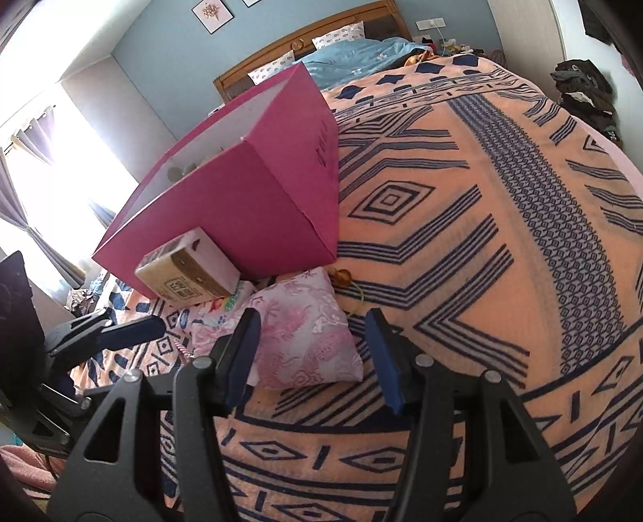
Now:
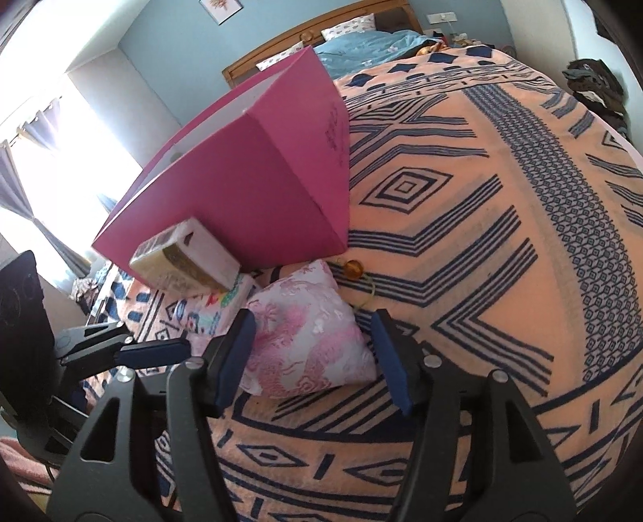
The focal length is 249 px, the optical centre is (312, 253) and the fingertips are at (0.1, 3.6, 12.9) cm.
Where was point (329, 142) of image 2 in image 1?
[319, 159]
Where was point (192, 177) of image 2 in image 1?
[194, 194]
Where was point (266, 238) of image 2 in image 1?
[262, 250]
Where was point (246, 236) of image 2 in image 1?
[243, 248]
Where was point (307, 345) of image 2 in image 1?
[305, 342]
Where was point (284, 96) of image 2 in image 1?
[278, 120]
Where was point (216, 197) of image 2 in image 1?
[217, 213]
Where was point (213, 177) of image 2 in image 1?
[215, 196]
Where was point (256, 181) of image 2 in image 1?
[253, 199]
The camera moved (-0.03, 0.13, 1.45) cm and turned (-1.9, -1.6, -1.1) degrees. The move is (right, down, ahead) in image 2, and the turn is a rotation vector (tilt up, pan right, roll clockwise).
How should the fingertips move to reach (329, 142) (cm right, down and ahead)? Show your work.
Match in image 1: (319, 159)
Lens distortion: small
Corrected for the turn = (319, 159) rotated by (1.9, 1.6, 1.1) degrees = (328, 150)
Disparity in y = 150 - 142 = 8 px, too small to triangulate
Depth by eye ~ 17.4 cm
Right of the camera ~ 1.3 cm
Down from the camera ~ -8.4 cm
From the fingertips = (right, down, depth) - fingertips = (1.3, -8.4, 17.4) - (0.1, 3.6, 12.9) = (1.2, -12.0, 4.5) cm
Would closing now pinch that exact spot? no
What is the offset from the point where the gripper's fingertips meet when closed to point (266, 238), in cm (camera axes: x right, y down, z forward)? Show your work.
Match in image 1: (262, 250)
Lens distortion: small
Corrected for the turn = (262, 250) rotated by (1.9, 1.6, 1.1) degrees = (269, 241)
Disparity in x = 269 - 266 = 3 px, too small to triangulate
Depth by eye ~ 15.7 cm
Right of the camera = (x - centre x) * depth / focal length = (266 - 312) * 15.7 / 249 = -2.9 cm
Down from the camera = (y - centre y) * depth / focal length = (238 - 253) * 15.7 / 249 = -0.9 cm
From the fingertips = (right, down, depth) - fingertips = (-2.9, -0.9, 15.7) - (0.1, 3.6, 12.9) = (-3.0, -4.5, 2.8) cm
Would closing now pinch that exact spot? no
